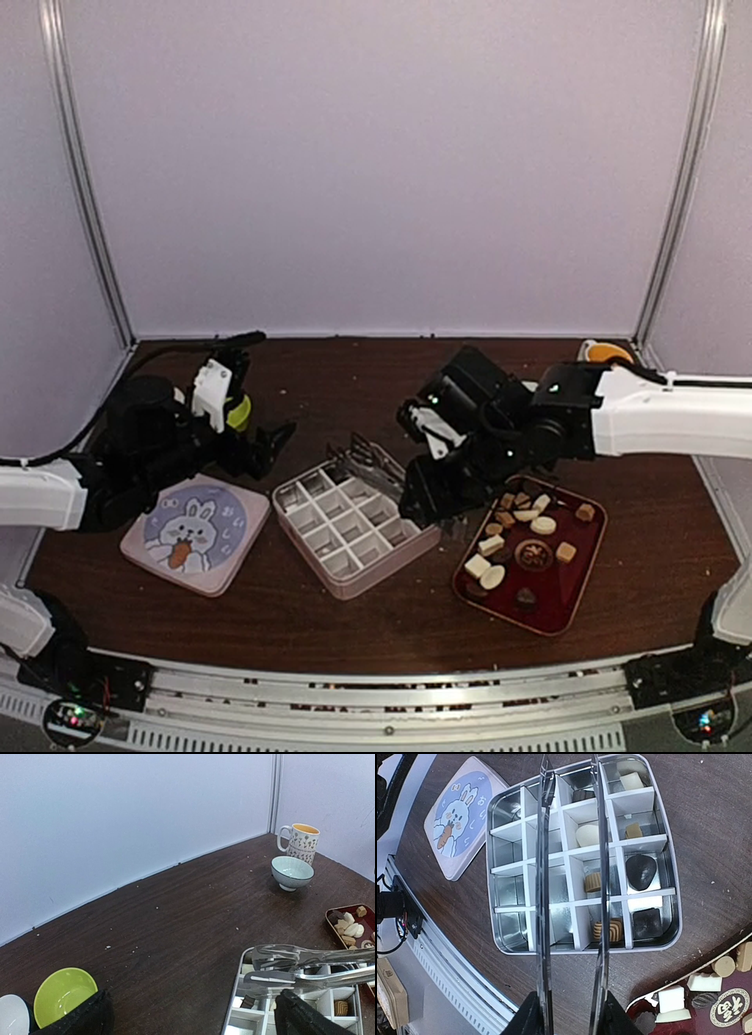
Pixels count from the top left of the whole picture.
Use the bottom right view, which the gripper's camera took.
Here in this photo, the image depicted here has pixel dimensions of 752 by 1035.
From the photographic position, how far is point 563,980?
0.230 metres

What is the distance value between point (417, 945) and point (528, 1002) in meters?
0.429

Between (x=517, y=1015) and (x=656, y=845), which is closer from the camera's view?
(x=517, y=1015)

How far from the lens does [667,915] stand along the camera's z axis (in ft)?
0.612

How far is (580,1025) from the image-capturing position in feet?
0.725

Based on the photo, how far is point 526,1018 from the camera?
0.215 ft

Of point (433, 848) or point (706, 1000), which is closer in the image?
point (706, 1000)

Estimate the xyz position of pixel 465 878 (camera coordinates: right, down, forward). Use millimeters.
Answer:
(-164, -24, 291)

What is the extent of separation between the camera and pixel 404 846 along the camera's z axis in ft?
1.271

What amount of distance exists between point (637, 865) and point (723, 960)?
13.5cm

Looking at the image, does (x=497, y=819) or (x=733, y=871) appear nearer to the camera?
(x=733, y=871)

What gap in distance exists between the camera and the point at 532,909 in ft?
0.613

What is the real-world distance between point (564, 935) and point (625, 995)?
10.2cm

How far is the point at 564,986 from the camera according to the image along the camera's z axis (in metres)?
0.230

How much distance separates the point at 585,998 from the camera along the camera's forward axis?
0.220m

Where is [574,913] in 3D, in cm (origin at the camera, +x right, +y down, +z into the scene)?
(0.6, 1.8, 17.3)

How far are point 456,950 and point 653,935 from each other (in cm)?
30.9
